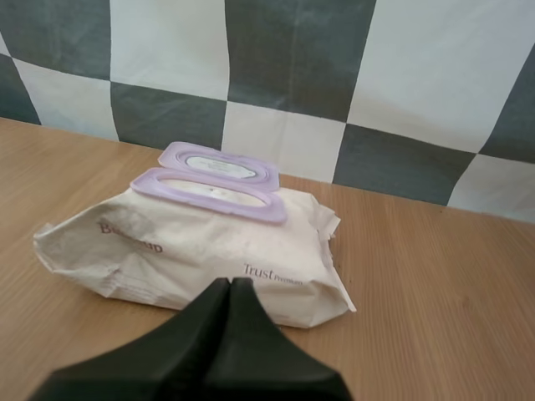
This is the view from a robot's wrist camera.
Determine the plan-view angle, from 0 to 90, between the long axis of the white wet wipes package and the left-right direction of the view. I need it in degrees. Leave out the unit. 5
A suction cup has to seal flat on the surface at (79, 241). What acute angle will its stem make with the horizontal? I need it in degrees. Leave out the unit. 3
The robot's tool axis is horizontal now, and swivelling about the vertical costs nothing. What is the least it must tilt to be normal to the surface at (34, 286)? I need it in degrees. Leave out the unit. 90
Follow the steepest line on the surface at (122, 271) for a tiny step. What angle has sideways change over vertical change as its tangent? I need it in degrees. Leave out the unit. 32
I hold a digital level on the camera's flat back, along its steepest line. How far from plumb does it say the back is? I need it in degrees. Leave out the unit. 34
